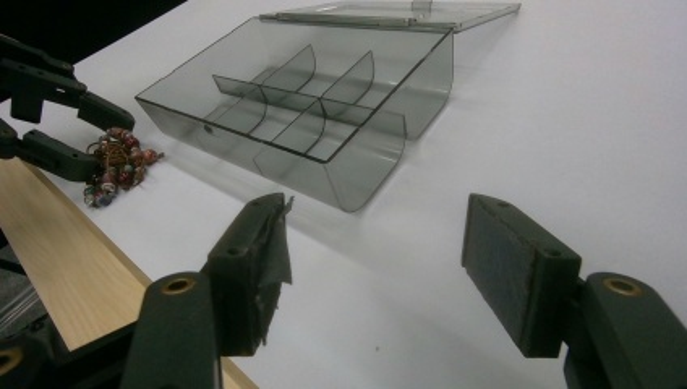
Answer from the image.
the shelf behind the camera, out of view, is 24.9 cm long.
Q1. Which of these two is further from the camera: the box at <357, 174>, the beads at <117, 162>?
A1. beads

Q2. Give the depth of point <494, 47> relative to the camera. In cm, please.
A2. 26.6

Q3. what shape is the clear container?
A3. it's a rectangular box with rounded bottom edges.

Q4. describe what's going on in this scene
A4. a robot's open gripper is in the foreground above a white surface, with an open see-through organizer just beyond it. over on the left, another dark gripper is at a small bunch of reddish beads near the wooden edge.

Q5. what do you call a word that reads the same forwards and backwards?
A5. it's called a palindrome.

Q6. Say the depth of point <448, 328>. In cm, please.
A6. 14.1

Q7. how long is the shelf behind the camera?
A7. 24.9 cm

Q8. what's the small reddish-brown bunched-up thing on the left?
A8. a bunch of beads, maybe a bracelet

